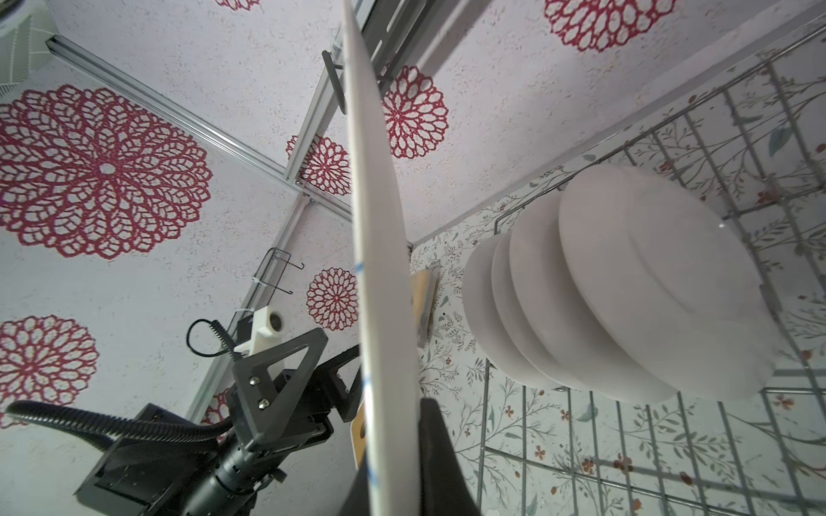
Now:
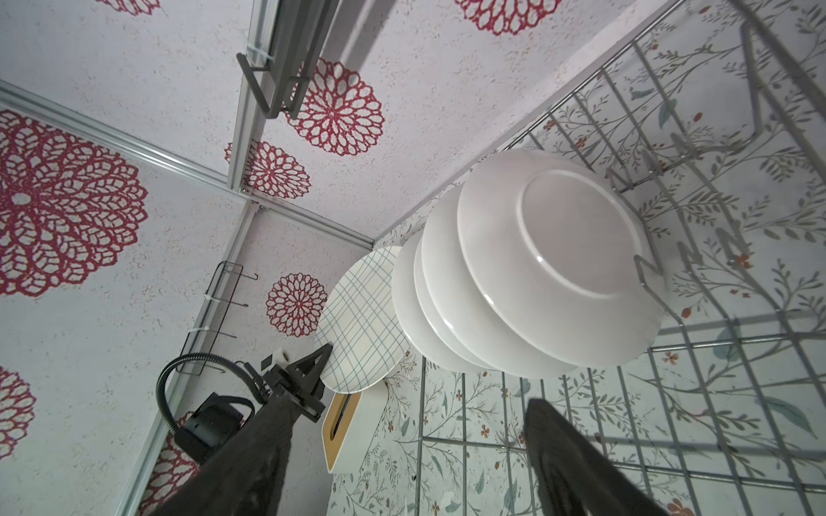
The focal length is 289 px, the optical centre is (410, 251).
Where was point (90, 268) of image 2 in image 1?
[157, 239]
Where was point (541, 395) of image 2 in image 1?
[615, 422]
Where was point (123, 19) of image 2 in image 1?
[223, 12]
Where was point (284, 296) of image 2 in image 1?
[323, 288]
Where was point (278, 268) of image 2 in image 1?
[321, 261]
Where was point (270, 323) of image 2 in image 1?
[308, 313]
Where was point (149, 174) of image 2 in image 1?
[216, 158]
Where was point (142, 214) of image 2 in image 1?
[206, 195]
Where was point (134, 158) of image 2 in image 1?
[204, 142]
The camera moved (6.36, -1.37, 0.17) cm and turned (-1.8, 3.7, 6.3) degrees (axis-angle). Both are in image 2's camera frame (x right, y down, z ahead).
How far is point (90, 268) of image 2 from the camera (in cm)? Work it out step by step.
Same point in image 1: (157, 239)
Lens distortion: small
Without the rotation = (157, 239) rotated by (1.8, -3.7, -6.3) degrees = (122, 260)
Parallax in x = 122 − 90 = 32 px
Pixels from centre = 122 − 410 = -288 px
Depth = (focal length × move right − pixels from centre × move ahead) ÷ parallax = (289 × 6.36 − (-288) × 0.17) ÷ 32 = (1838.04 − (-48.96)) ÷ 32 = 1887 ÷ 32 = 59.0 cm
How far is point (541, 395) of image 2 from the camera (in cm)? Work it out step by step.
Same point in image 1: (615, 422)
Lens distortion: small, but non-square pixels can throw off triangulation
Depth by eye ≈ 32.3 cm
